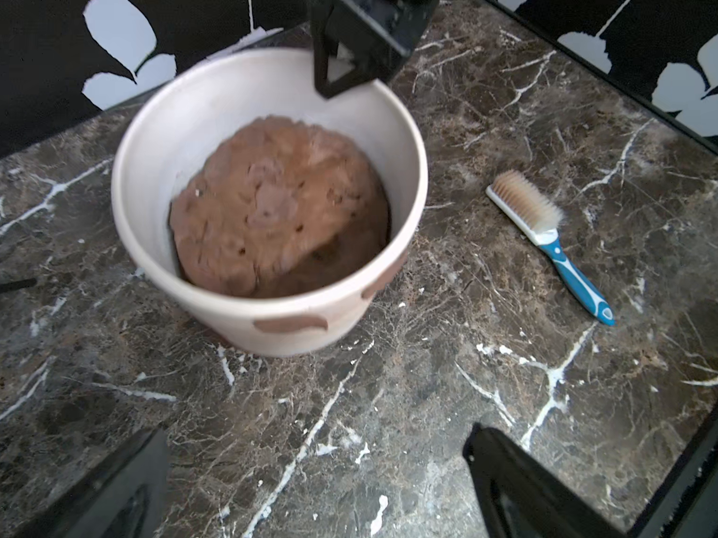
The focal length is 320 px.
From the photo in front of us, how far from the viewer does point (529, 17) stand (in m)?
0.652

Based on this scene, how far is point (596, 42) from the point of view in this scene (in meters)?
0.614

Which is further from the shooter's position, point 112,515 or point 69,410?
point 69,410

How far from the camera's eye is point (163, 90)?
0.213 metres

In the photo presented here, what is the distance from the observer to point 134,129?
0.189 m

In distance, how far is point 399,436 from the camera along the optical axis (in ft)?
1.009

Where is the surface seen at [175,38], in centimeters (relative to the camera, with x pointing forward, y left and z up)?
(42.5, 26.9, 31.7)

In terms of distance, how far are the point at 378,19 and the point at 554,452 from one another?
366 millimetres

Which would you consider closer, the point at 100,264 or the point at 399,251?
the point at 399,251

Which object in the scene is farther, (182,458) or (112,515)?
(182,458)

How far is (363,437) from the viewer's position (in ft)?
0.991

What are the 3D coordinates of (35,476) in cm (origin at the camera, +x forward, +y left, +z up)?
(24.4, 28.4, -17.2)

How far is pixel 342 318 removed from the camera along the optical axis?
0.195m

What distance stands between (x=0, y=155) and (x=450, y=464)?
640mm

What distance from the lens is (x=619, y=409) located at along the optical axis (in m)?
0.352

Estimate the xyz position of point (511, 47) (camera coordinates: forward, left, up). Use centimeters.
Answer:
(56.5, -25.2, 34.9)

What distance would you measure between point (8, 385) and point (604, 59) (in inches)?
37.86

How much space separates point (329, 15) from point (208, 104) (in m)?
0.136

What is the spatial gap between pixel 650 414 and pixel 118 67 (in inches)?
29.16

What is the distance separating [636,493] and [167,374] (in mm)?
445

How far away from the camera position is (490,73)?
0.532 metres

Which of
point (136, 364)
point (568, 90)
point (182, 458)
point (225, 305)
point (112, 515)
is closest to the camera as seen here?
point (112, 515)

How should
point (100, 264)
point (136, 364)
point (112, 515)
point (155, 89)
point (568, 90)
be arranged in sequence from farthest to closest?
1. point (568, 90)
2. point (155, 89)
3. point (100, 264)
4. point (136, 364)
5. point (112, 515)
